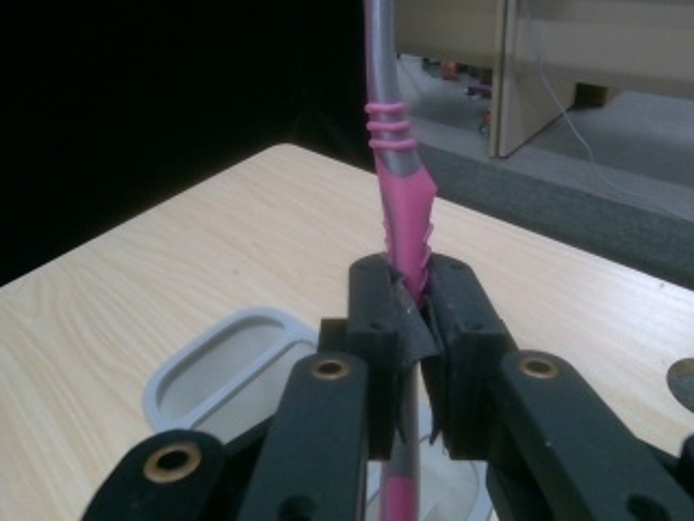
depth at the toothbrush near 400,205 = 92mm
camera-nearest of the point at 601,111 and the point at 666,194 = The point at 666,194
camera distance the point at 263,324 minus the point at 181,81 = -528mm
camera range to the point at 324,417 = 60mm
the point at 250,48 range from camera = 852mm
